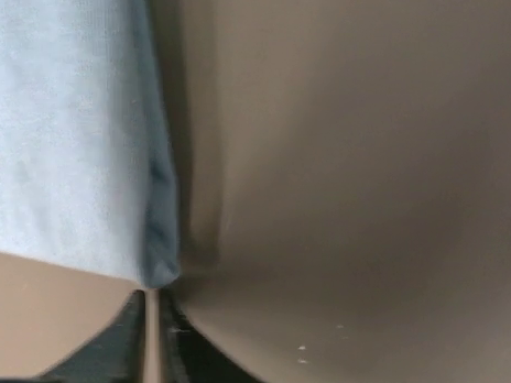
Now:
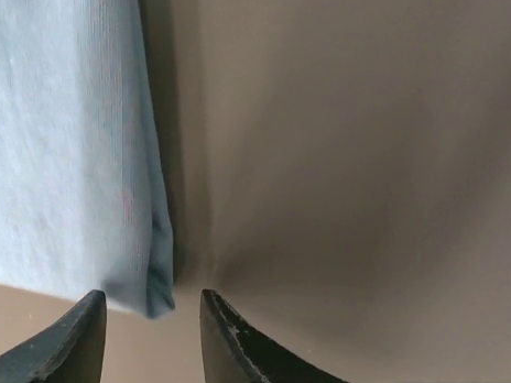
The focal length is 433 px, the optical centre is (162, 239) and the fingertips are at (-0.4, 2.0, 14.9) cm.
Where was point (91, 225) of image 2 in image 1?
[76, 170]
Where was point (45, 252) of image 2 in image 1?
[29, 208]
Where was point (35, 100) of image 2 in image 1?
[4, 15]
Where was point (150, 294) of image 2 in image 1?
[151, 258]
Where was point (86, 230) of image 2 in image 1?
[70, 178]
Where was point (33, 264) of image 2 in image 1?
[17, 224]
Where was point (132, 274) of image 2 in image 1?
[126, 231]
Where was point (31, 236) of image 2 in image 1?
[12, 189]
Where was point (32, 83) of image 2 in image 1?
out of view
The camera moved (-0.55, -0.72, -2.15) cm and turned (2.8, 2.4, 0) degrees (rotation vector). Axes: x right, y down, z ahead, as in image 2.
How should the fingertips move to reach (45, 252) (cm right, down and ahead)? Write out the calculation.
In image 1: (29, 208)
Lens distortion: small
With the camera's turn undone = (29, 208) rotated by (-2.8, -2.4, 0) degrees = (9, 229)
Parallax in x = 9 − 45 = -36 px
Pixels from centre = 9 − 162 = -153 px
Depth = (focal length × move right − pixels from centre × move ahead) / parallax = (433 × (-0.55) − (-153) × (-2.15)) / (-36) = (-238.15 − 328.95) / (-36) = -567.1 / (-36) = 15.8 cm
Right of the camera = (x − centre x) × depth / focal length = (45 − 162) × 15.8 / 433 = -4.3 cm
Down from the camera = (y − centre y) × depth / focal length = (252 − 239) × 15.8 / 433 = 0.5 cm
Offset = (right, down, depth) − fingertips = (-4.3, 0.5, 15.8) − (-0.4, 2.0, 14.9) = (-3.9, -1.5, 0.9) cm
Would the fingertips close on that exact spot? no
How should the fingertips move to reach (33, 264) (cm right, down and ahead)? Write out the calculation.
In image 1: (17, 224)
Lens distortion: small
With the camera's turn undone = (17, 224) rotated by (-2.8, -2.4, 0) degrees = (-3, 245)
Parallax in x = -3 − 33 = -36 px
Pixels from centre = -3 − 162 = -165 px
Depth = (focal length × move right − pixels from centre × move ahead) / parallax = (433 × (-0.55) − (-165) × (-2.15)) / (-36) = (-238.15 − 354.75) / (-36) = -592.9 / (-36) = 16.5 cm
Right of the camera = (x − centre x) × depth / focal length = (33 − 162) × 16.5 / 433 = -4.9 cm
Down from the camera = (y − centre y) × depth / focal length = (264 − 239) × 16.5 / 433 = 1.0 cm
Offset = (right, down, depth) − fingertips = (-4.9, 1.0, 16.5) − (-0.4, 2.0, 14.9) = (-4.5, -1.0, 1.6) cm
Would the fingertips close on that exact spot? no
